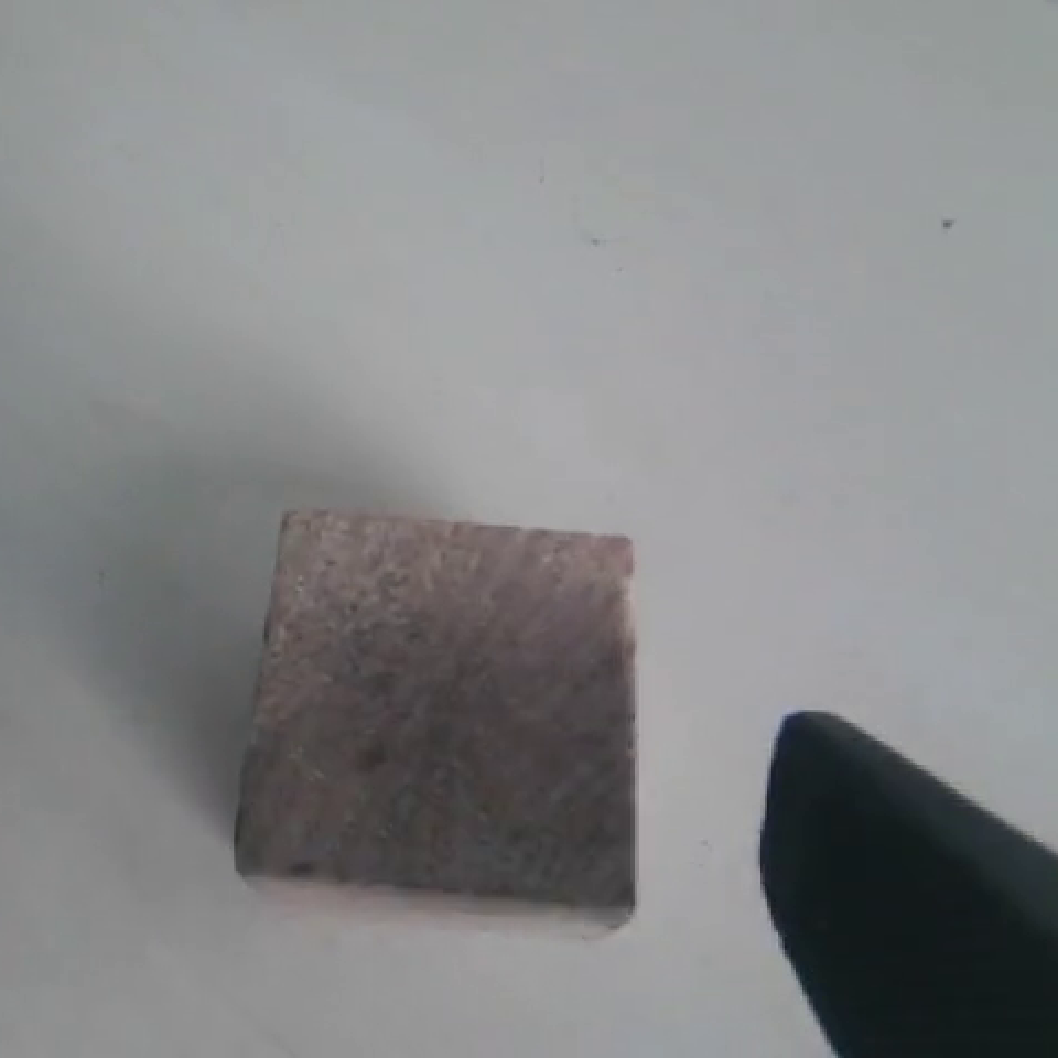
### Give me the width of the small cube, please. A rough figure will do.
0.05 m

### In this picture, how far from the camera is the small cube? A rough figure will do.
0.13 m

